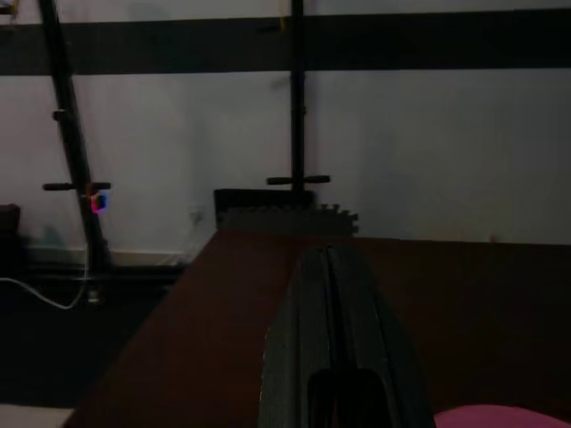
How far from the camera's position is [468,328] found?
421 millimetres

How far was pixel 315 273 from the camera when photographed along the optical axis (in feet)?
0.305

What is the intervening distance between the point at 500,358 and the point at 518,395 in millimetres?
50

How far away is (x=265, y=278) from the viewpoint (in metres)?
0.526

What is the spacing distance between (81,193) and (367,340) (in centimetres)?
162.6

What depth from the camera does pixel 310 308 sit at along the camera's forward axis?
0.271 feet

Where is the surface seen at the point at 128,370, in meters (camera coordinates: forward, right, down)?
(0.361, -0.154, 0.154)

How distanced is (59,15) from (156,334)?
1.422 meters

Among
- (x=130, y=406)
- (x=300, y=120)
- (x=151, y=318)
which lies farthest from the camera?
(x=300, y=120)

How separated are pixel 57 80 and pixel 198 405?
1.432m

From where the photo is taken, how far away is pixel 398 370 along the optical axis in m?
0.066

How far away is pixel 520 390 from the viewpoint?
1.097 ft

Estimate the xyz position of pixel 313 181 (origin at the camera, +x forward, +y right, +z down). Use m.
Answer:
(1.454, 0.110, -0.124)

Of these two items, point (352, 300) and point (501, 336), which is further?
point (501, 336)

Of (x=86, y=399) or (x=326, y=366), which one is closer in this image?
(x=326, y=366)

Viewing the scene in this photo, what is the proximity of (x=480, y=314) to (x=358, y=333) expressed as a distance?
0.446 meters

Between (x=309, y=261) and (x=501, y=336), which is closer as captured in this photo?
(x=309, y=261)

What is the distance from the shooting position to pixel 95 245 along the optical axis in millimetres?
1599

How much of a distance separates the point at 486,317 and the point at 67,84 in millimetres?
1521

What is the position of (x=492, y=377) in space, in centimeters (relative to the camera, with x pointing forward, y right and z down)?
(34.9, 19.6, 15.5)

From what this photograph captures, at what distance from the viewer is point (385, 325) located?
2.94 inches

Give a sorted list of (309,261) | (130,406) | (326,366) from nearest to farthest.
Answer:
(326,366), (309,261), (130,406)

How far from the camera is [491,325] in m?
0.427
